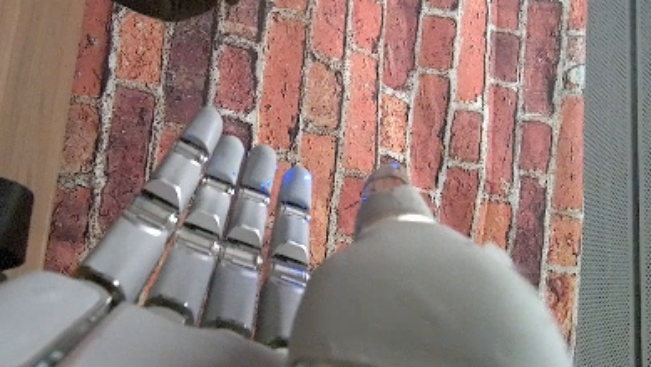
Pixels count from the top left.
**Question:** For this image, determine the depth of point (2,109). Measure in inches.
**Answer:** 11.3

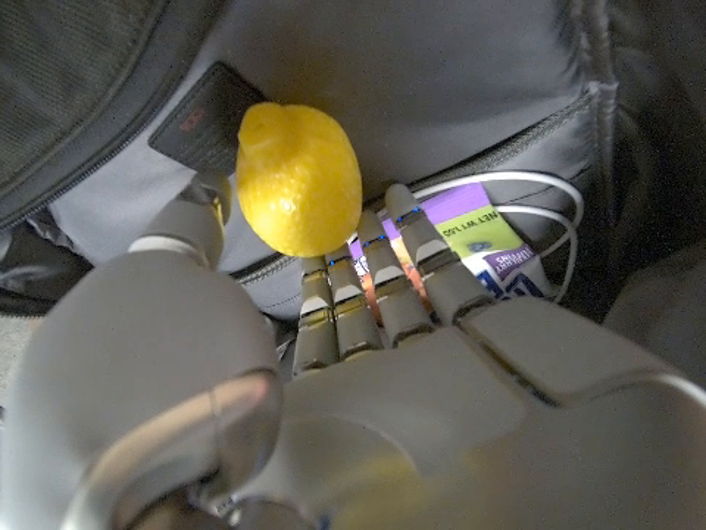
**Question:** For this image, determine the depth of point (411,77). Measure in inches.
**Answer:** 5.5

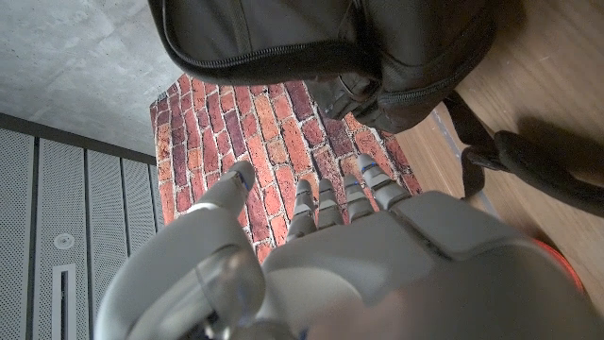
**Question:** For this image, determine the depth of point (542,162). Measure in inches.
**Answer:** 5.8

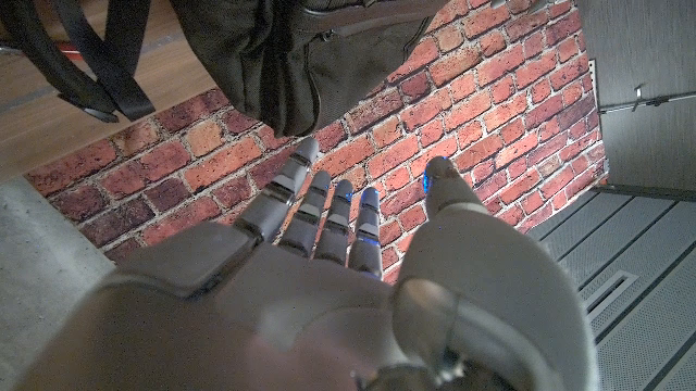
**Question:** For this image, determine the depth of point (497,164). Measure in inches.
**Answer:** 33.7

